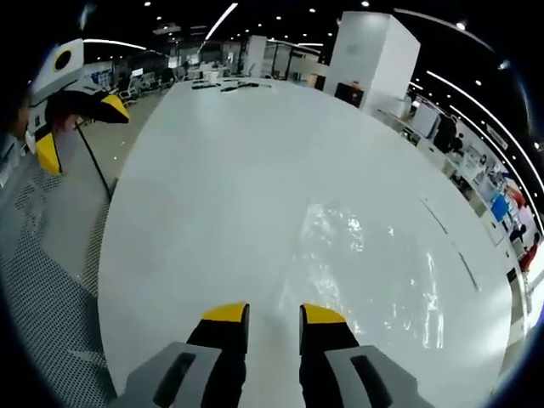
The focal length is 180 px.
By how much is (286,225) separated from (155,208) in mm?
158

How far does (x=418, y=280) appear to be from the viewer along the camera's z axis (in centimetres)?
17.5

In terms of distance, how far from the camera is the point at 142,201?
186mm

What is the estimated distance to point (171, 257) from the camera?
151mm

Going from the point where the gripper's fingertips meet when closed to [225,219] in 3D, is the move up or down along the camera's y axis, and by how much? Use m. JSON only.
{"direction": "up", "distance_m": 0.054}

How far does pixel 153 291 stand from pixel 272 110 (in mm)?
563

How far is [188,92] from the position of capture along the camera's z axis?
0.640 meters

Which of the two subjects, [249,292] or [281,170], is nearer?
[249,292]

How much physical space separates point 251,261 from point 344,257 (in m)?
0.102

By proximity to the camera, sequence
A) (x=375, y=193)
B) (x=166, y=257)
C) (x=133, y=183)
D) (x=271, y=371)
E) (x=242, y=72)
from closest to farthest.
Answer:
(x=271, y=371) → (x=166, y=257) → (x=133, y=183) → (x=375, y=193) → (x=242, y=72)

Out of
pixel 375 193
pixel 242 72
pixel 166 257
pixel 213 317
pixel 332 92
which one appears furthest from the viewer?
pixel 242 72

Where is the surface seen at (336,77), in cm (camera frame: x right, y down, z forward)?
(102.6, -229.8, 210.8)

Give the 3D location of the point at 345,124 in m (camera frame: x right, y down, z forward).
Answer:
(0.260, -0.339, 0.542)

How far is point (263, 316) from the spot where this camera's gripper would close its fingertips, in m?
0.033

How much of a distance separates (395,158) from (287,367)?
590 mm

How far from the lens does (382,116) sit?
2.048 m

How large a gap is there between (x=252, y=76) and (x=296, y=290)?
6624mm

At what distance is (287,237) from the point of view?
0.624ft

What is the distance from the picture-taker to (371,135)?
0.540 meters

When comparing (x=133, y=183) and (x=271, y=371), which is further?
(x=133, y=183)

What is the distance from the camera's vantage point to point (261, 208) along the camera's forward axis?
21.1 cm

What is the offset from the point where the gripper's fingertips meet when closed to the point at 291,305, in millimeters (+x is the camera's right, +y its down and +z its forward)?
(4, 20, 15)

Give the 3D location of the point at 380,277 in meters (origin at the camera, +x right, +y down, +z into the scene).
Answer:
(0.124, 0.068, 0.173)

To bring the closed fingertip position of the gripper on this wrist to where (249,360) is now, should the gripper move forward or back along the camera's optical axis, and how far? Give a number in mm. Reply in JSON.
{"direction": "back", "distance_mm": 21}

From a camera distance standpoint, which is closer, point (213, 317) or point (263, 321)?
point (213, 317)

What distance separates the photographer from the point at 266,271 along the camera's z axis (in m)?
0.161

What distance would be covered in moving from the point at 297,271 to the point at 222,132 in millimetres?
315
